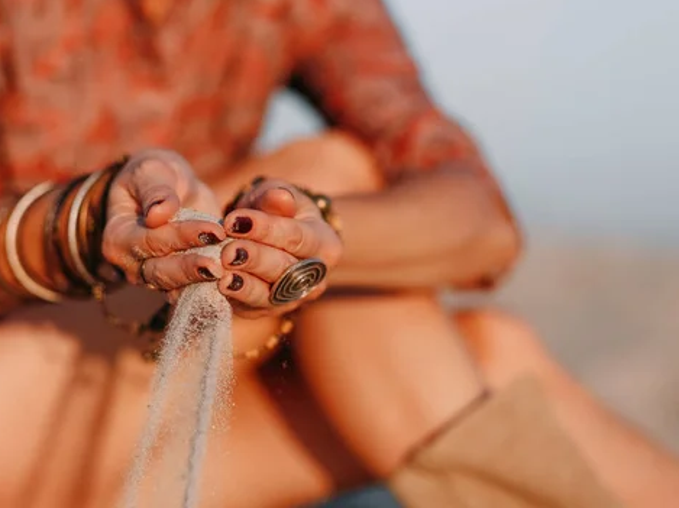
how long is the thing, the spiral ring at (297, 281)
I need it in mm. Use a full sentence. Judging from the image, the spiral ring at (297, 281) is about 32 millimetres long.
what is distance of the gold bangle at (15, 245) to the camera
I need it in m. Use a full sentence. From where the picture was taken, the gold bangle at (15, 245) is about 0.973 metres away.
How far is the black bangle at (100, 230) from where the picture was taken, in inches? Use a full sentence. The distance between the lens and the black bangle at (100, 230) is 35.2 inches.
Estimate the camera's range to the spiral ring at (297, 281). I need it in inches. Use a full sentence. The estimated depth of the spiral ring at (297, 281) from the camera is 32.2 inches.
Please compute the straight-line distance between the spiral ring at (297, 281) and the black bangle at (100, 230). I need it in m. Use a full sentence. The distance from the spiral ring at (297, 281) to the black bangle at (100, 230) is 0.130 metres.
